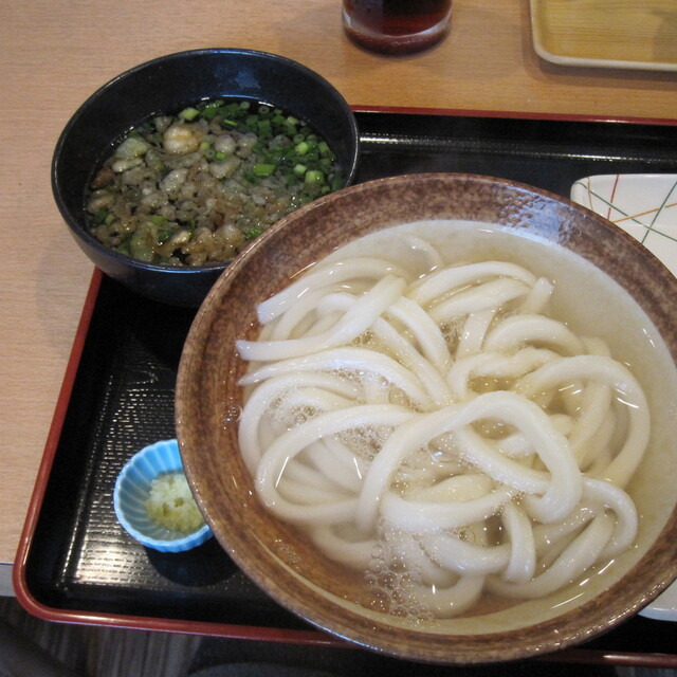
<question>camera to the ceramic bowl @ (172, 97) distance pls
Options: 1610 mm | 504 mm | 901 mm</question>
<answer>504 mm</answer>
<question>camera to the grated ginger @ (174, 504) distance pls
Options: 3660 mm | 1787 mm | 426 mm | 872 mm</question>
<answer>426 mm</answer>
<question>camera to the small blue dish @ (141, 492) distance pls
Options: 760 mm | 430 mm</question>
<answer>430 mm</answer>
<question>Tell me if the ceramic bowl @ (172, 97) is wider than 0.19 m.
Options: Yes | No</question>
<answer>No</answer>
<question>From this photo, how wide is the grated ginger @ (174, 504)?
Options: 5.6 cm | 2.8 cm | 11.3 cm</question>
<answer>2.8 cm</answer>
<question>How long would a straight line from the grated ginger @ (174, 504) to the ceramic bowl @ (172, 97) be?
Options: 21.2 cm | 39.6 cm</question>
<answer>21.2 cm</answer>
